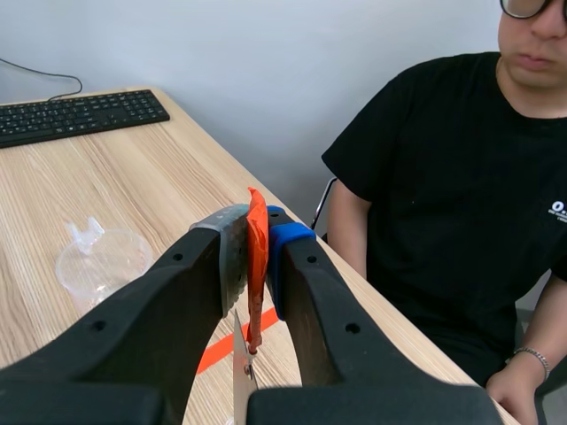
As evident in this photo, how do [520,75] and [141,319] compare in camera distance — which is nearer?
[141,319]

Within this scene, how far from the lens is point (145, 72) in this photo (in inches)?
32.04

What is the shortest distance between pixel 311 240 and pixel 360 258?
2.010 ft

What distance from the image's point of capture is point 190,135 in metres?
0.723

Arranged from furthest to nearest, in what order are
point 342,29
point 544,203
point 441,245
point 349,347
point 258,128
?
point 258,128 > point 342,29 > point 441,245 > point 544,203 > point 349,347

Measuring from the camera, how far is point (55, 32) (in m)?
0.758

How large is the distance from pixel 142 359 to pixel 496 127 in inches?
23.17

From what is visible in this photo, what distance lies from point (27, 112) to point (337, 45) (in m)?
0.636

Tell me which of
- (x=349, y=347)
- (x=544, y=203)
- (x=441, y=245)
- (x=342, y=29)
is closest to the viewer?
(x=349, y=347)

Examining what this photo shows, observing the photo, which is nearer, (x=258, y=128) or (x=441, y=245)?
(x=441, y=245)

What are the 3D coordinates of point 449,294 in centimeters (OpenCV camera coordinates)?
(29.4, 15.3, 63.1)

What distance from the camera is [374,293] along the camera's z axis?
1.710 ft

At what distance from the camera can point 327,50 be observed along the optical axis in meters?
0.772

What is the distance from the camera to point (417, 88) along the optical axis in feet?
1.898

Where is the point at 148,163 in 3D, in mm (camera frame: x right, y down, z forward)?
(-258, -87, 633)

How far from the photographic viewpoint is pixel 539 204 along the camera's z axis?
0.533 meters

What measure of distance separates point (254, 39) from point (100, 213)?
498 millimetres

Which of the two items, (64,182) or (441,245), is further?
(441,245)

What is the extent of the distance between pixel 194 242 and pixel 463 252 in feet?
1.988

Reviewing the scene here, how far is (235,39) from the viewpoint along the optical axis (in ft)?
2.502

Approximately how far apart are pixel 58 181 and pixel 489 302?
0.786 meters

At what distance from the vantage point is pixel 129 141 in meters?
0.667

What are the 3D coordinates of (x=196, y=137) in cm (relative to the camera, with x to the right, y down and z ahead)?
(-19.3, -15.2, 72.2)
